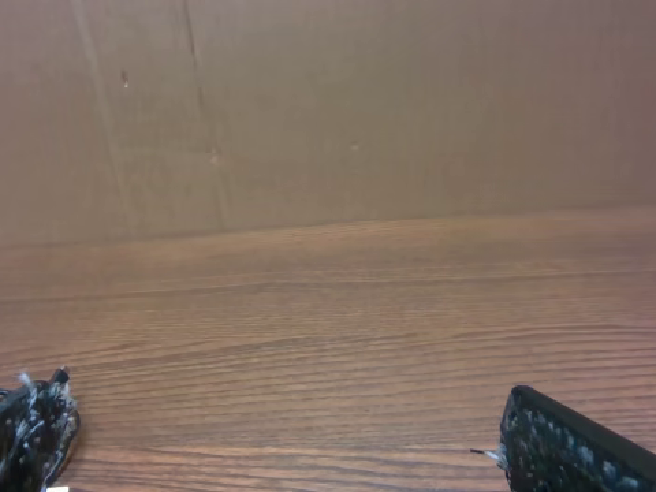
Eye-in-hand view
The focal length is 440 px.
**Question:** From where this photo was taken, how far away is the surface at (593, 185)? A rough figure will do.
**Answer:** About 0.61 m from the camera.

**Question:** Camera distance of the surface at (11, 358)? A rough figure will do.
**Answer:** The surface at (11, 358) sits about 0.41 m away.

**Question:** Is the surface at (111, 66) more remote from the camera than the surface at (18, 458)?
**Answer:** yes

